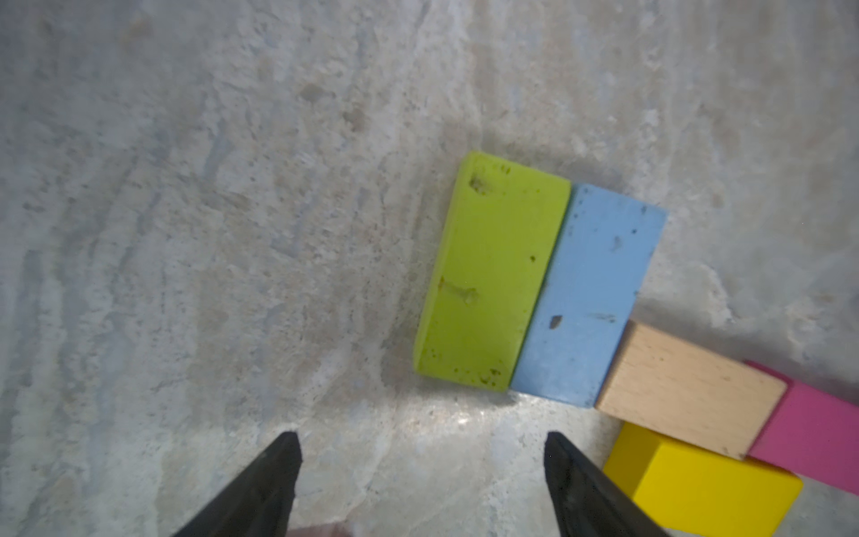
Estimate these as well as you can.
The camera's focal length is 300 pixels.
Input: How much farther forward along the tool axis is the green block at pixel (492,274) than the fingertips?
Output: Roughly 1.3 cm.
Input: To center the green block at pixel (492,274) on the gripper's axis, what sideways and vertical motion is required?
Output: 1.9 cm right, 4.9 cm up.
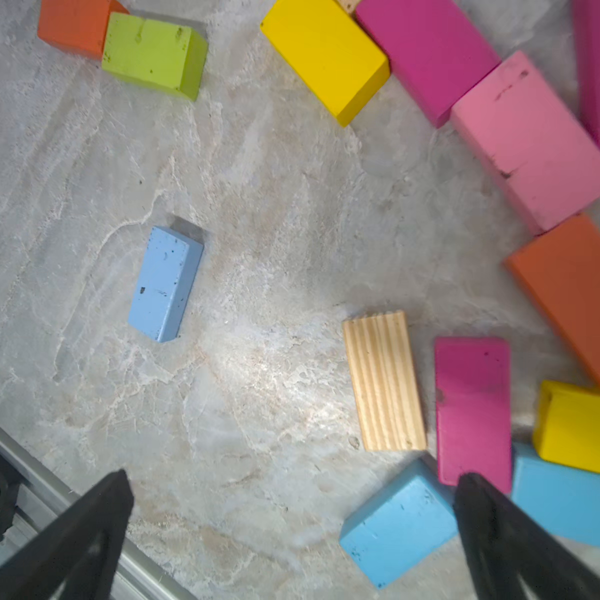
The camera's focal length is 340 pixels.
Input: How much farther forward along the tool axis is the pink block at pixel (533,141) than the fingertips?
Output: Roughly 8.1 cm.
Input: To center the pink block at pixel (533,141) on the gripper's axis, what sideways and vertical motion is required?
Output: 9.0 cm right, 8.1 cm up.
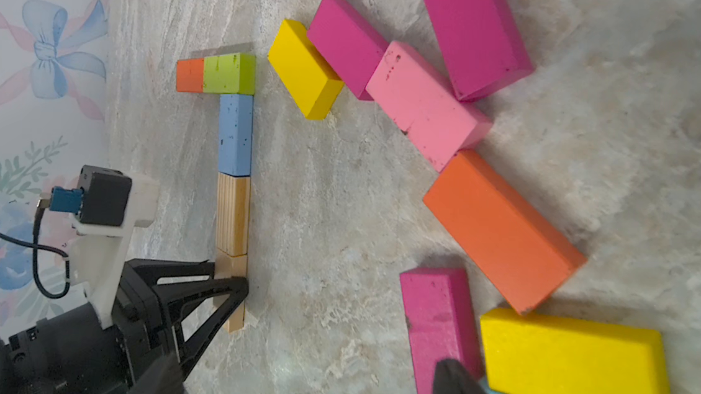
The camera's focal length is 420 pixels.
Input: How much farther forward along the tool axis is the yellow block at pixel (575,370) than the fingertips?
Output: Roughly 3.7 cm.
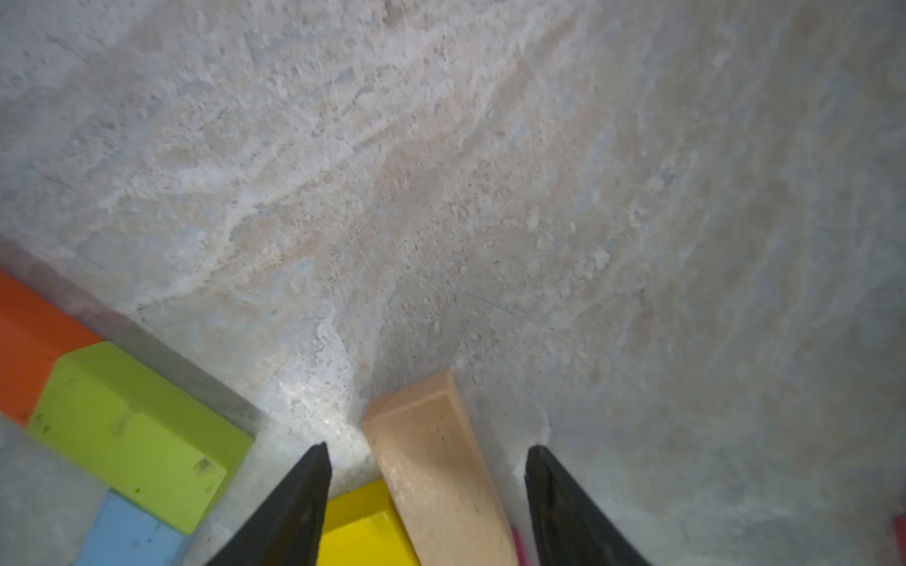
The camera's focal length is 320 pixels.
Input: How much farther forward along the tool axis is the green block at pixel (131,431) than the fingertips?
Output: Roughly 0.8 cm.
